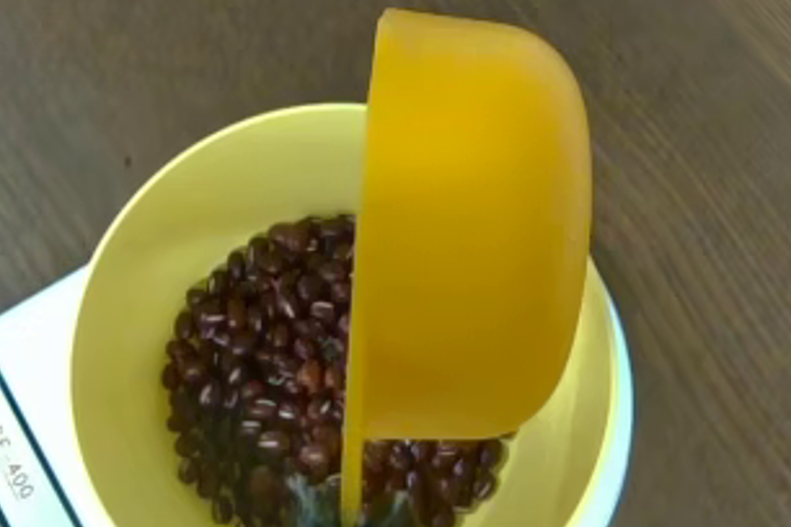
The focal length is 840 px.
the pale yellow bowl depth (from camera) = 21.4 cm
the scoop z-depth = 10.6 cm
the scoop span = 5.9 cm
